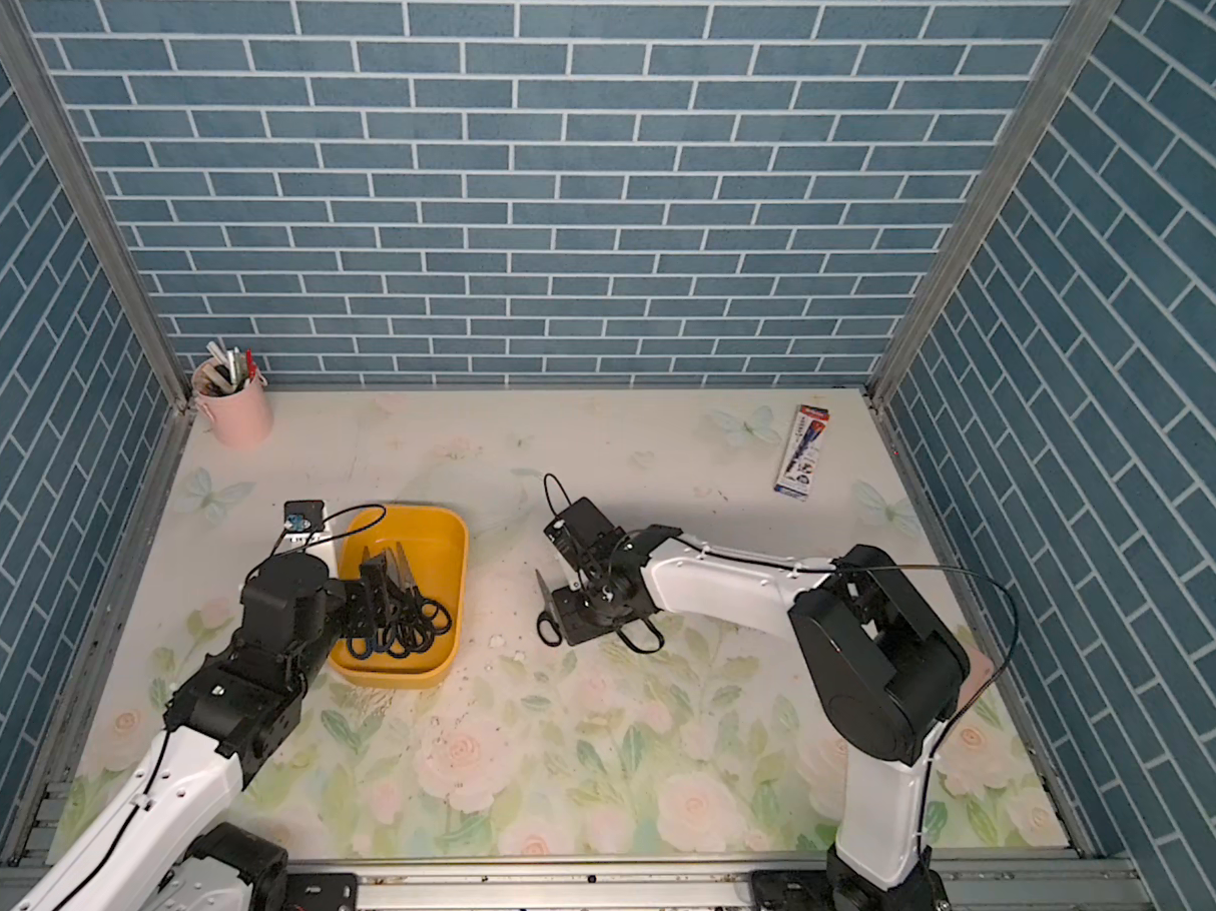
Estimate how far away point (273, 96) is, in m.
0.896
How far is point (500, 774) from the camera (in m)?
0.845
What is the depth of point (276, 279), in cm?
110.2
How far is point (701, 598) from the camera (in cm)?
63.6
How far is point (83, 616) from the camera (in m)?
1.006
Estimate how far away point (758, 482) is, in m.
1.119
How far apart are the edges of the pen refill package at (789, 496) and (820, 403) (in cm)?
19.1
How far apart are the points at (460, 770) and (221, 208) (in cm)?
79.6
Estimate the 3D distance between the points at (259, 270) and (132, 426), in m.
0.312
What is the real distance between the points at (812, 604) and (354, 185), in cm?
77.9
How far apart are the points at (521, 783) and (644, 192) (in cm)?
76.2
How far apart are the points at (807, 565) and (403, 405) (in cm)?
78.9
